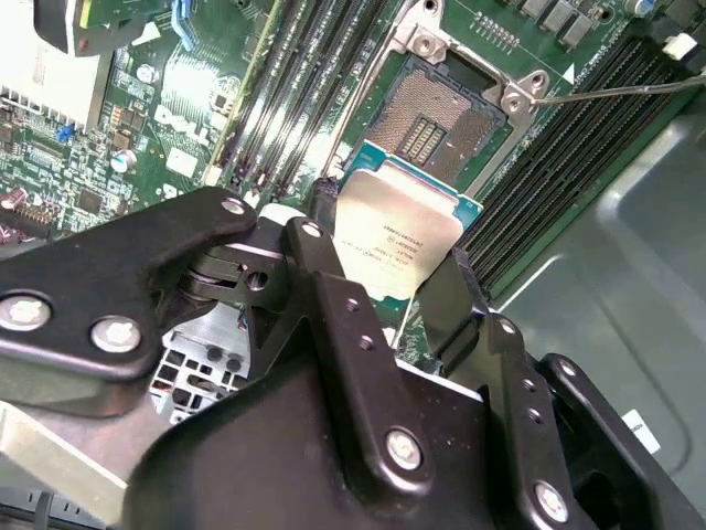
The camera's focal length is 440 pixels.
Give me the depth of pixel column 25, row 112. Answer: 7.9 inches.
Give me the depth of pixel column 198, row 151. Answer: 8.3 inches.
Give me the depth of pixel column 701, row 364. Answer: 5.6 inches.
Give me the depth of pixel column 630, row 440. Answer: 3.9 inches.
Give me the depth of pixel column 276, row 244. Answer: 4.4 inches.
